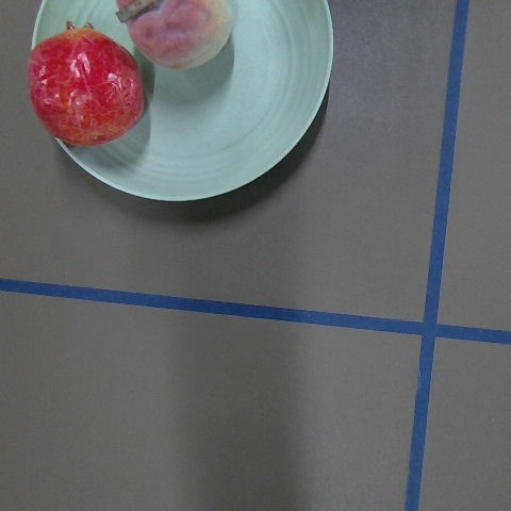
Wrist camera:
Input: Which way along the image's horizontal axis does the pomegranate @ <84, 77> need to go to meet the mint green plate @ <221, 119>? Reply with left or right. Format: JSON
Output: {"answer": "right"}
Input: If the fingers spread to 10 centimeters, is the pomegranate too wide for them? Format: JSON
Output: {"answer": false}
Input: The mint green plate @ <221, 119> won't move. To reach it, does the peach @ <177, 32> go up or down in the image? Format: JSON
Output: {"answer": "down"}
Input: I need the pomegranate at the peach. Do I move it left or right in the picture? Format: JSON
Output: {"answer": "right"}
